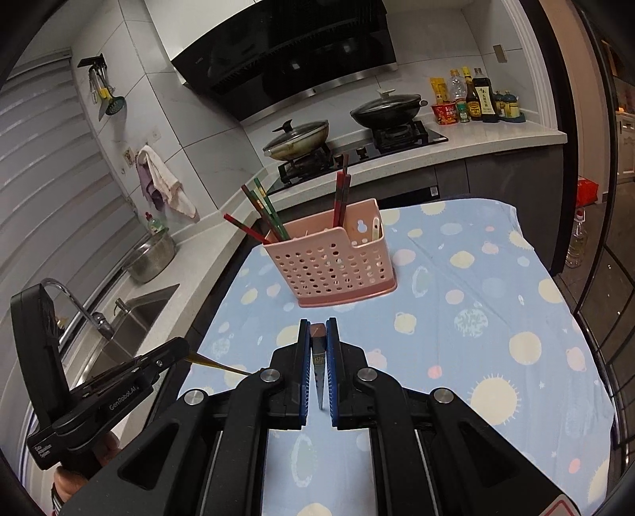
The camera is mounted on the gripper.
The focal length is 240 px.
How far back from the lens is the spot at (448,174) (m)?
Roughly 0.707 m

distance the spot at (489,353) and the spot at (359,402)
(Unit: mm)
Roughly 275 mm

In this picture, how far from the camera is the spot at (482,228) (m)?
Roughly 0.416 m

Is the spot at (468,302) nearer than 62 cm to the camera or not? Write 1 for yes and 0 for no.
1

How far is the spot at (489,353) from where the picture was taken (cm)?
Roughly 24.2 cm

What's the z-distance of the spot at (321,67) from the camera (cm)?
Roughly 87.7 cm

